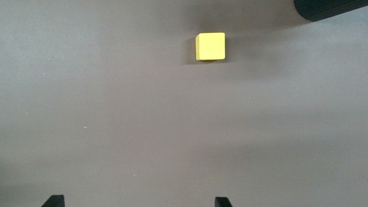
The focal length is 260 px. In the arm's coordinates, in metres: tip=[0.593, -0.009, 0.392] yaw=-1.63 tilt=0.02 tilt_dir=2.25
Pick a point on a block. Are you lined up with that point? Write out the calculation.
Block: pixel (210, 46)
Where the gripper would land: (154, 114)
Gap right in the image ≈ 0.109 m
Gap up in the image ≈ 0.137 m
Image right, in the arm's axes = (cos(yaw), sin(yaw)) = (cos(-1.63), sin(-1.63)) = (-0.059, -0.998)
Image up, in the arm's axes = (-sin(yaw), cos(yaw)) = (0.998, -0.059)
Move = gap right × image right + gap up × image up = 0.109 × (-0.059, -0.998) + 0.137 × (0.998, -0.059) = (0.130, -0.117) m
New position = tip + move = (0.593, -0.009) + (0.130, -0.117) = (0.723, -0.126) m
Length of the move = √(0.130² + (-0.117)²) = 0.175 m
Lined up (within 0.02 m)? 0.175 ≥ 0.02, so no
